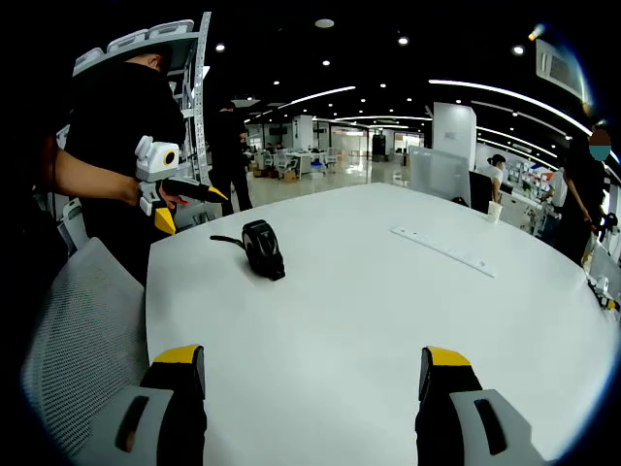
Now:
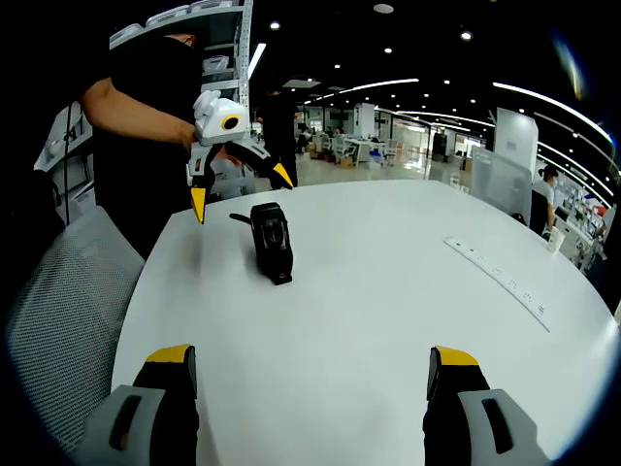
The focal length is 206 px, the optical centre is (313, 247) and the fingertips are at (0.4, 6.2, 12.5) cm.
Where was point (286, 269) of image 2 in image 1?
[279, 267]
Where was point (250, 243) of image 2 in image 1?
[241, 254]
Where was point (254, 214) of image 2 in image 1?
[248, 230]
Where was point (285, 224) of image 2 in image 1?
[274, 235]
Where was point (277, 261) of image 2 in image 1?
[270, 263]
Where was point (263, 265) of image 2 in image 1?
[259, 268]
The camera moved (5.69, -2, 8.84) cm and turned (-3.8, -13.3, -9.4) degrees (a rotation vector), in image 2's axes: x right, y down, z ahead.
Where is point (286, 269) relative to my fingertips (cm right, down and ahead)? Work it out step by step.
Same point in image 1: (279, 267)
Lens distortion: small
Without the rotation = (279, 267) rotated by (3.8, 13.3, 9.4) degrees = (325, 251)
Disparity in x = 325 - 286 = 39 px
Pixels from centre = 325 - 313 = 12 px
Depth = (focal length * move right - pixels from centre * move ahead) / disparity = (206 * 5.69 - 12 * 8.84) / 39 = (1172.14 - 106.08) / 39 = 1066.06 / 39 = 27.3 cm
Right of the camera = (x - centre x) * depth / focal length = (286 - 313) * 27.3 / 206 = -3.6 cm
Down from the camera = (y - centre y) * depth / focal length = (269 - 247) * 27.3 / 206 = 2.9 cm
Offset = (right, down, depth) - fingertips = (-3.6, 2.9, 27.3) - (0.4, 6.2, 12.5) = (-4.0, -3.3, 14.8) cm
Between the fingers? no
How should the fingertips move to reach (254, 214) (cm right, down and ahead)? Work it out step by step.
Same point in image 1: (248, 230)
Lens distortion: small
Without the rotation = (248, 230) rotated by (3.8, 13.3, 9.4) degrees = (302, 211)
Disparity in x = 302 - 254 = 48 px
Pixels from centre = 302 - 313 = -11 px
Depth = (focal length * move right - pixels from centre * move ahead) / disparity = (206 * 5.69 - (-11) * 8.84) / 48 = (1172.14 - (-97.24)) / 48 = 1269.38 / 48 = 26.4 cm
Right of the camera ~ -7.8 cm
Down from the camera ~ -4.5 cm
Offset = (right, down, depth) - fingertips = (-7.8, -4.5, 26.4) - (0.4, 6.2, 12.5) = (-8.2, -10.7, 13.9) cm
Between the fingers? no
